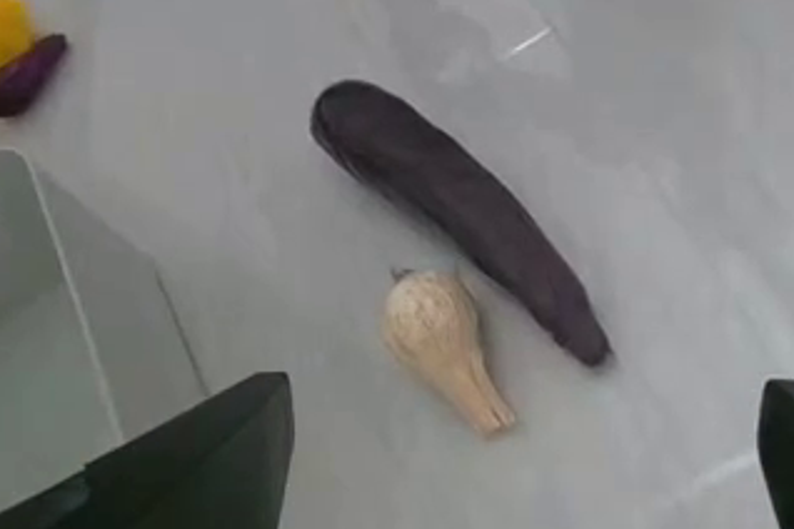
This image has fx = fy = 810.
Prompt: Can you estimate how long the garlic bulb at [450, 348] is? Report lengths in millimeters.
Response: roughly 59 mm

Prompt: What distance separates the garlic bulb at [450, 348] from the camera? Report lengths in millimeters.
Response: roughly 290 mm

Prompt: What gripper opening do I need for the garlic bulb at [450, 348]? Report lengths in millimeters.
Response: roughly 28 mm

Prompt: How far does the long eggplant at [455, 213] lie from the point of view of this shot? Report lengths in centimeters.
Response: roughly 30.9 cm

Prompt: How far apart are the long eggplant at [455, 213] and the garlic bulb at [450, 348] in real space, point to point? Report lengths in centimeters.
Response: roughly 5.3 cm

